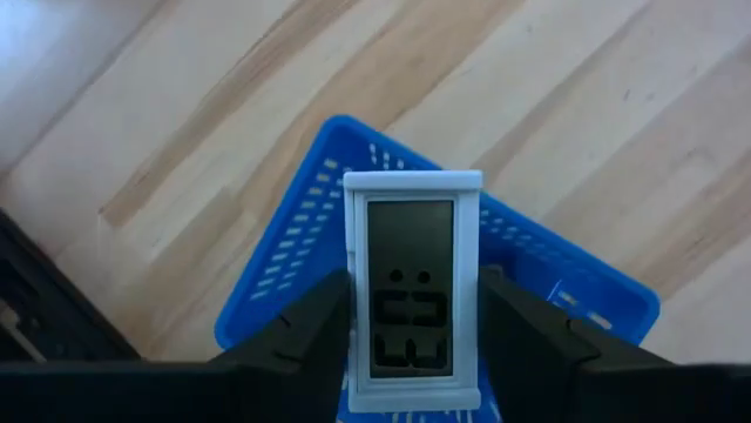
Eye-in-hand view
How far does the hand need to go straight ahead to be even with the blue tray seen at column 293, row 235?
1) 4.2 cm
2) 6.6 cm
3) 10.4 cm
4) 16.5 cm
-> 2
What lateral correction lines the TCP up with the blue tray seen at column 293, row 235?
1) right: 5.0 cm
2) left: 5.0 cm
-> 2
